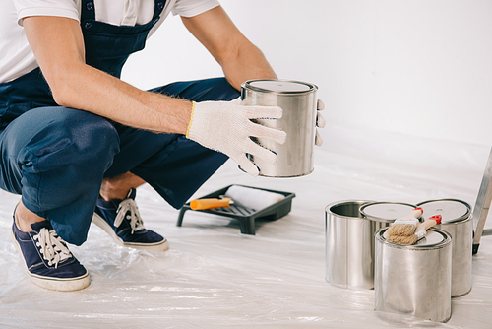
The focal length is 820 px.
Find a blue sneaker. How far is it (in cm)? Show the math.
Pixel: (49, 258)
Edge pixels: (14, 211), (79, 289)
Span in pixels = √((79 - 14)² + (289 - 211)²) = 102 px
Physical span ≈ 23.4 cm
Distance = focal length · physical span / span in pixels = 820 · 23.4 / 102 = 188.1 cm
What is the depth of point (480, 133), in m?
2.766
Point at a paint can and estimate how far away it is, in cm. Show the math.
Pixel: (289, 123)
Edge pixels: (277, 80), (295, 176)
Span in pixels = √((295 - 277)² + (176 - 80)²) = 98 px
Physical span ≈ 20.1 cm
Distance = focal length · physical span / span in pixels = 820 · 20.1 / 98 = 168.2 cm
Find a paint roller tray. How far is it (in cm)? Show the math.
Pixel: (245, 212)
Edge pixels: (179, 212), (290, 208)
Span in pixels = √((290 - 179)² + (212 - 208)²) = 111 px
Physical span ≈ 30.8 cm
Distance = focal length · physical span / span in pixels = 820 · 30.8 / 111 = 227.5 cm
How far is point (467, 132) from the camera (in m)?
2.799
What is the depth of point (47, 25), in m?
1.730
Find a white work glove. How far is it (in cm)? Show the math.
Pixel: (235, 130)
Edge pixels: (191, 117), (284, 142)
Span in pixels = √((284 - 191)² + (142 - 117)²) = 96 px
Physical span ≈ 20.2 cm
Distance = focal length · physical span / span in pixels = 820 · 20.2 / 96 = 172.5 cm
